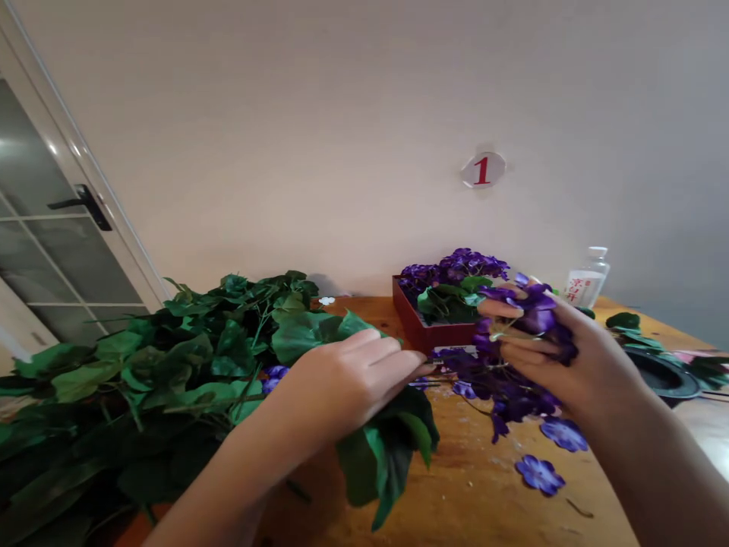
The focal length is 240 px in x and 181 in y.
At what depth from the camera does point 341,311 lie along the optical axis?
2.183 ft

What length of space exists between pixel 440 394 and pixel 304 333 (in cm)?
30.4

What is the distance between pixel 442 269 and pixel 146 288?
3.354ft

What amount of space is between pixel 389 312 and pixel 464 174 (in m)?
0.50

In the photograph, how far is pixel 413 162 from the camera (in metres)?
0.59

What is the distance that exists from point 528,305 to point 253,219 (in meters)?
0.70

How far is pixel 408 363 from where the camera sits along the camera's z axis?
0.16 meters

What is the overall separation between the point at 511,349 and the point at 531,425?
10.52 inches

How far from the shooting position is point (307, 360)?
0.17 m

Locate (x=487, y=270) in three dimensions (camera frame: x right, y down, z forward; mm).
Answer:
(311, -10, 595)

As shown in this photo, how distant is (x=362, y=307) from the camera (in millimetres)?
696

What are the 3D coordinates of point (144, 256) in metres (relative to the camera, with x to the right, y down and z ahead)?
(-0.730, -0.073, 0.800)

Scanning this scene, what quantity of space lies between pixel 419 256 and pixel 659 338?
56.5 cm

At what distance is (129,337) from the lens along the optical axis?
1.272ft

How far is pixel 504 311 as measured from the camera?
0.17 m

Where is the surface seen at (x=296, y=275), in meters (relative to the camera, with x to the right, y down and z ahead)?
(-0.194, 0.010, 0.684)

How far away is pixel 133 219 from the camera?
73.4cm

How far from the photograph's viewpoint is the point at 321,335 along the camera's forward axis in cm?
20.9
